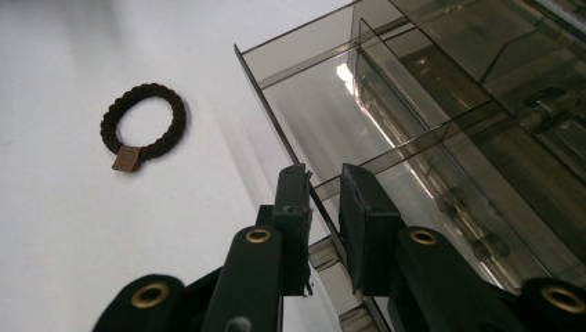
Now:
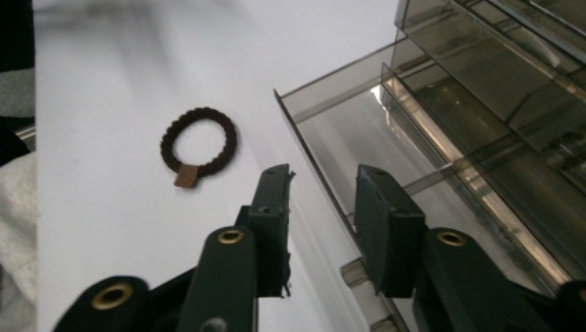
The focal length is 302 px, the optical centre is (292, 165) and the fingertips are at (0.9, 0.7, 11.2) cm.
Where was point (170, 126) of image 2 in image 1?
[113, 104]
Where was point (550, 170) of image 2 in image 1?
[524, 133]
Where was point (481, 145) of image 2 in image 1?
[451, 118]
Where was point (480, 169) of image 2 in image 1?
[447, 145]
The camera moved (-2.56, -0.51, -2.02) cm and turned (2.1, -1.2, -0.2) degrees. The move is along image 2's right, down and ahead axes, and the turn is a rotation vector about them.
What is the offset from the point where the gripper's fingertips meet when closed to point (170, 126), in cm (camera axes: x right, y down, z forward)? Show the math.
Same point in image 1: (113, 104)
Lens distortion: small
Corrected for the turn = (113, 104) rotated by (-2.1, 1.2, 0.2) degrees = (123, 116)
Shift in x = 123 - 170 = -47 px
Pixels from centre = 123 - 292 = -169 px
Depth = (focal length * move right - pixels from centre * move ahead) / shift = (302 * (-2.56) - (-169) * (-2.02)) / (-47) = (-773.12 - 341.38) / (-47) = -1114.5 / (-47) = 23.7 cm
Right of the camera = (x - centre x) * depth / focal length = (170 - 292) * 23.7 / 302 = -9.6 cm
Down from the camera = (y - centre y) * depth / focal length = (126 - 165) * 23.7 / 302 = -3.1 cm
Offset = (right, down, depth) - fingertips = (-9.6, -3.1, 23.7) - (0.9, 0.7, 11.2) = (-10.5, -3.8, 12.5) cm
Between the fingers? no
